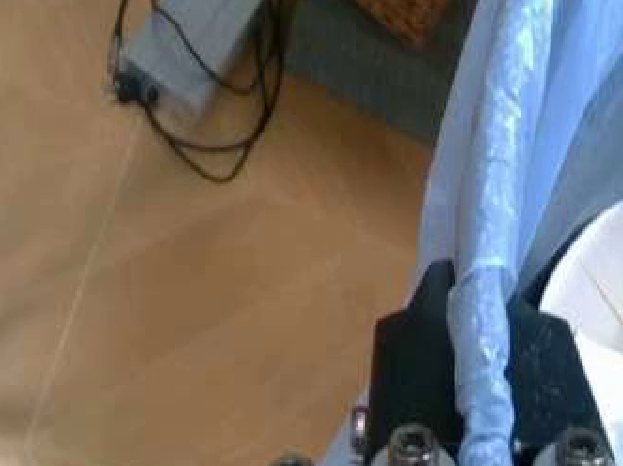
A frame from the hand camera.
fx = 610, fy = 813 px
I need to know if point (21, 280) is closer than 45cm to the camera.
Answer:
no
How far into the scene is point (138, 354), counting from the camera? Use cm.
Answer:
I'd estimate 90cm.
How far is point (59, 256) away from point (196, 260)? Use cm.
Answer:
~18cm
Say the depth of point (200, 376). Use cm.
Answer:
Approximately 91cm.
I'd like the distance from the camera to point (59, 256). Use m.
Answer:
The depth is 0.93m.
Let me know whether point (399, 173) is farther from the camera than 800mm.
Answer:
yes
